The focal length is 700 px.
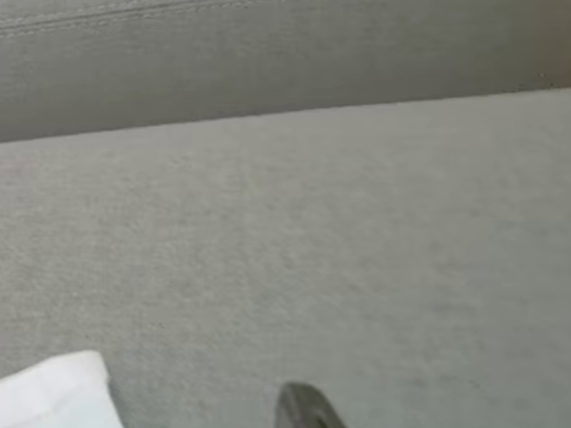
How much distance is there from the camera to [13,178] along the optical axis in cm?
27.5

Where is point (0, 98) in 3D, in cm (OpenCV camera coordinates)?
(-18.5, -7.8, 45.5)

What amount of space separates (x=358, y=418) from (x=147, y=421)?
0.187 ft

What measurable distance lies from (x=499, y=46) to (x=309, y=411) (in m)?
0.41

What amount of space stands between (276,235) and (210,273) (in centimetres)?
2.7

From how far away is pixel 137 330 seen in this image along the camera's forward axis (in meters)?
0.21

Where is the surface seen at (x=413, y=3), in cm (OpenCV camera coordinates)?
(6.9, -11.7, 45.5)

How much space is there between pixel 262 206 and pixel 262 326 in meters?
0.06

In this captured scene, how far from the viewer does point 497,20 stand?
467 millimetres

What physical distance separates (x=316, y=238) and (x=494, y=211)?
0.06m

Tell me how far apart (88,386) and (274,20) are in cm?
30.6

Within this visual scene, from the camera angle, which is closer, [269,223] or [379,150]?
[269,223]

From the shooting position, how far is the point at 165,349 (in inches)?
8.09

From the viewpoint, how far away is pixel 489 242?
24.0cm

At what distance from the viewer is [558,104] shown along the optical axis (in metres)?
0.30

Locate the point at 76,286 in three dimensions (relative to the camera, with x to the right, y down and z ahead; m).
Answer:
(-0.068, 0.023, 0.225)

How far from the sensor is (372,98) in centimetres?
47.0

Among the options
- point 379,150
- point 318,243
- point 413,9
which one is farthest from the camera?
point 413,9

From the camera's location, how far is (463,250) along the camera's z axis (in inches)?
9.31

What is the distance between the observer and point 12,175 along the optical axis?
277mm

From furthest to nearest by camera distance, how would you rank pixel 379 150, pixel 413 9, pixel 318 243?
pixel 413 9, pixel 379 150, pixel 318 243

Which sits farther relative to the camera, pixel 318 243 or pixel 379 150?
pixel 379 150
